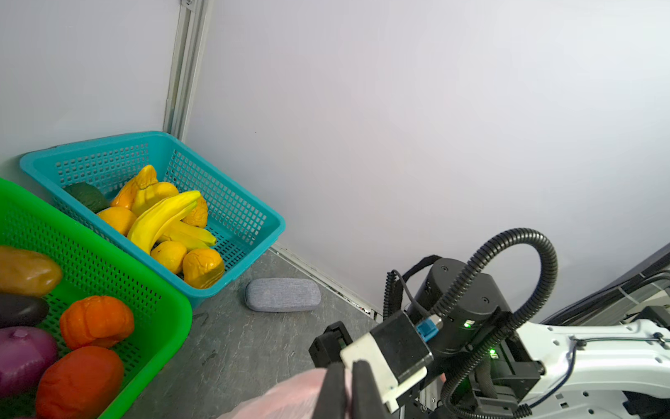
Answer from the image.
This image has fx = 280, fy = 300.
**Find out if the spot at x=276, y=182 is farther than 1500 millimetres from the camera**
Nope

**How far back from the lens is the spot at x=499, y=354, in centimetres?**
Around 26.7 centimetres

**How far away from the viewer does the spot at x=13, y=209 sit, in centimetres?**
Around 39.8 centimetres

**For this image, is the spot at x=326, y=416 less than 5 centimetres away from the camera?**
Nope

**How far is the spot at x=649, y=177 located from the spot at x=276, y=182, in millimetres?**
Around 741 millimetres

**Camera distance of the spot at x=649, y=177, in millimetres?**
Around 492 millimetres

